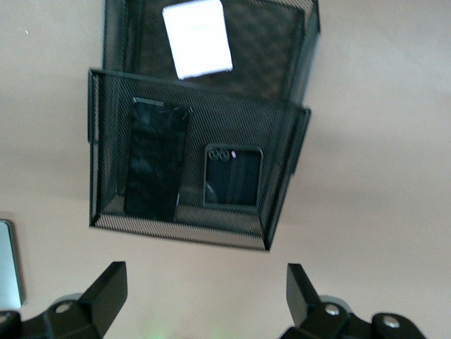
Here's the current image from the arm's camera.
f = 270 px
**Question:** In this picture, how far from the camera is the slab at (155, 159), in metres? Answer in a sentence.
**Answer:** Looking through the camera, the slab at (155, 159) is about 0.345 metres away.

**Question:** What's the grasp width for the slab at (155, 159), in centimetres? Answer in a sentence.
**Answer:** The span of the slab at (155, 159) from edge to edge is 6.9 centimetres.

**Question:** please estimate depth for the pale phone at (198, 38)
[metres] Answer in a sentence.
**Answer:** The z-distance from the camera to the pale phone at (198, 38) is 0.347 metres.

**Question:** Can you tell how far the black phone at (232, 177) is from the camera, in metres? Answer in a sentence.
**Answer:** The black phone at (232, 177) is at a depth of 0.352 metres.

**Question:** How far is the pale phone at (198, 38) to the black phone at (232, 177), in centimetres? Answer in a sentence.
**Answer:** Measured point to point, the pale phone at (198, 38) and the black phone at (232, 177) are 18.2 centimetres apart.

